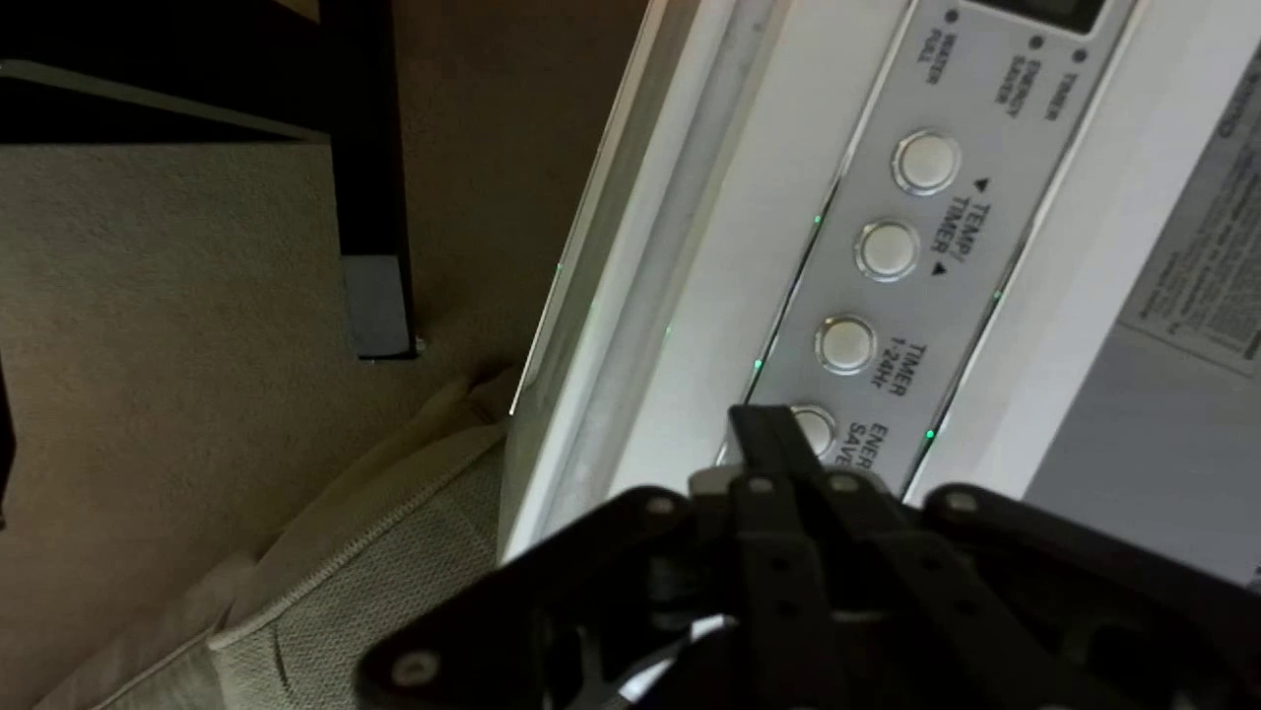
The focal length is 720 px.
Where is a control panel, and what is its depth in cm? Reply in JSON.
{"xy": [902, 305], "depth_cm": 18.2}
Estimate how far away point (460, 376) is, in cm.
105.9
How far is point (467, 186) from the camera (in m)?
1.005
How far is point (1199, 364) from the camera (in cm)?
20.6
